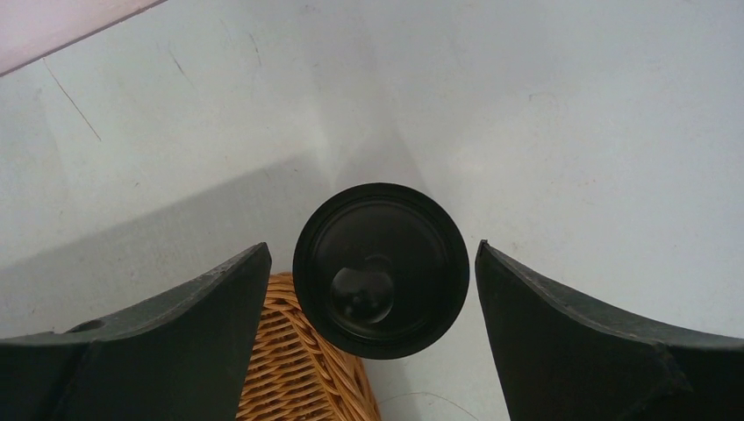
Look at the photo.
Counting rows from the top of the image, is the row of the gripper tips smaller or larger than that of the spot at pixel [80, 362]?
smaller

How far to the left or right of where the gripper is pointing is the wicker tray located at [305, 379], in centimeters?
4.3 left

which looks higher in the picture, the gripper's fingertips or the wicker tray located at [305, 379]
the gripper's fingertips

